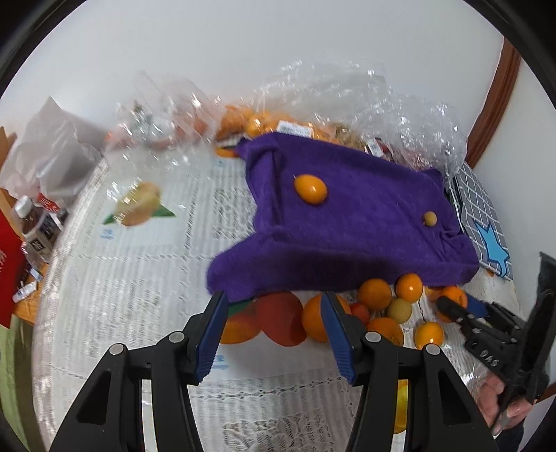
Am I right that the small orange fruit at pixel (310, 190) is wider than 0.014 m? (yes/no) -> yes
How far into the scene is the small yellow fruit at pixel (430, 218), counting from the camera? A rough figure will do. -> about 0.27 m
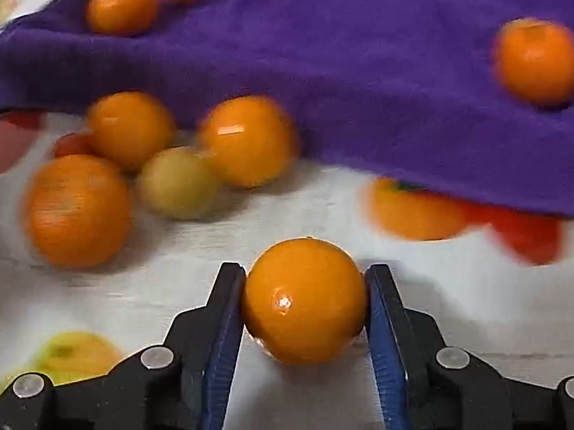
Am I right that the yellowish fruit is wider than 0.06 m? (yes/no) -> no
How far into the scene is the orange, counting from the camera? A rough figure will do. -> about 0.10 m
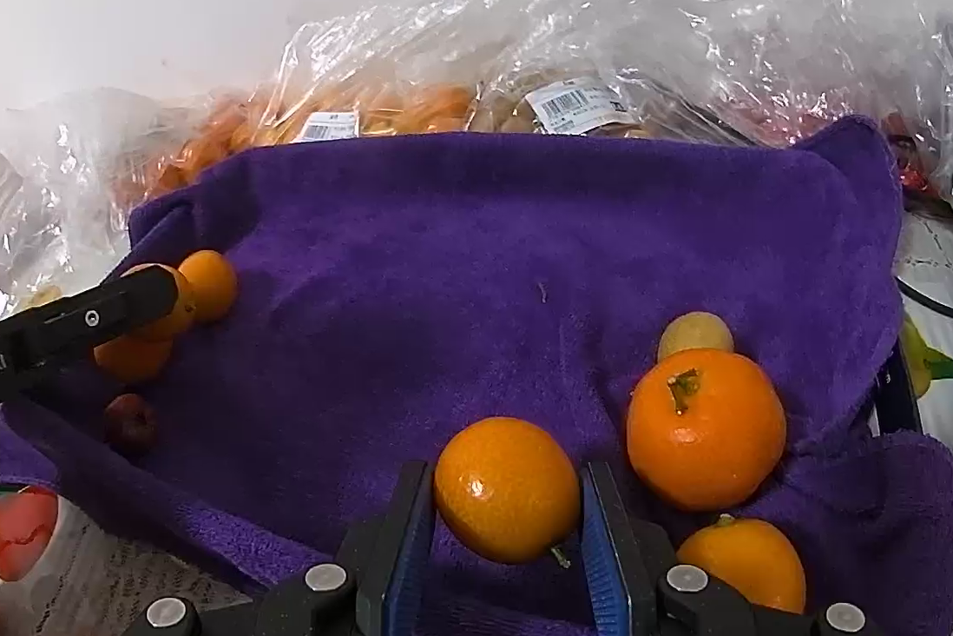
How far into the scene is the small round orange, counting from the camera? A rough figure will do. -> about 0.10 m
